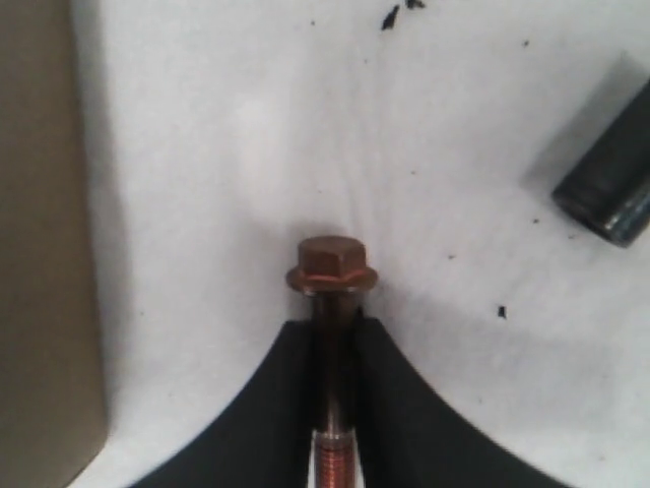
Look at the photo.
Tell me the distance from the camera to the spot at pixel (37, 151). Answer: 0.11 metres
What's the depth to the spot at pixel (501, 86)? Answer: 0.11 metres
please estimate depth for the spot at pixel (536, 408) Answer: 0.12 metres
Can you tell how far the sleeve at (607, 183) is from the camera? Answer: 0.10 metres
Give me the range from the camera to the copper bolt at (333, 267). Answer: 0.10 metres
